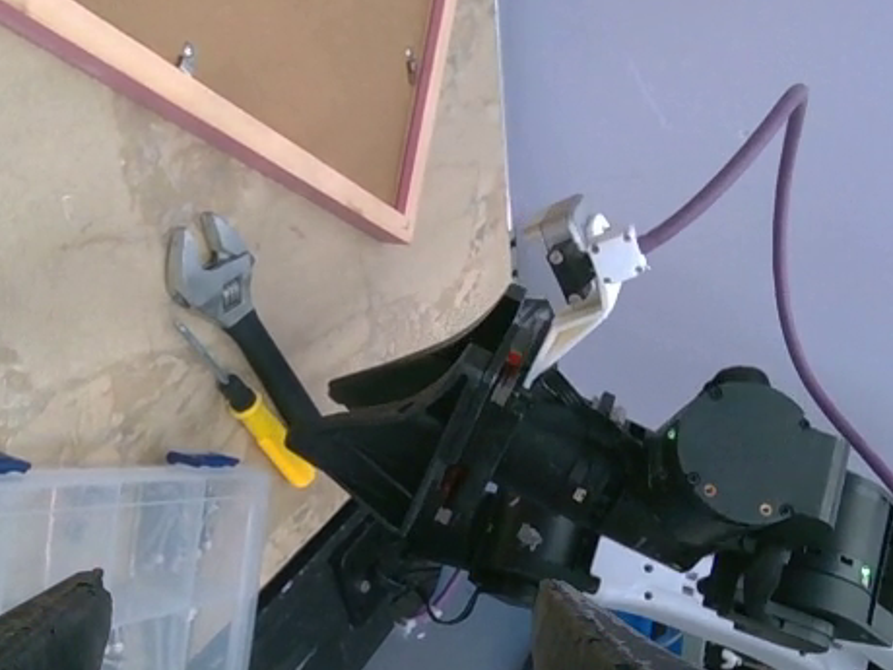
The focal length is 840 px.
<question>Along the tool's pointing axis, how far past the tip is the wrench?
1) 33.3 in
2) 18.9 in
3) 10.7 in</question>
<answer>3</answer>
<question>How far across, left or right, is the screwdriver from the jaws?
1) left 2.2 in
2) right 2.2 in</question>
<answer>1</answer>
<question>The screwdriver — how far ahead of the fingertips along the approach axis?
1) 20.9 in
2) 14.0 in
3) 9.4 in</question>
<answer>3</answer>
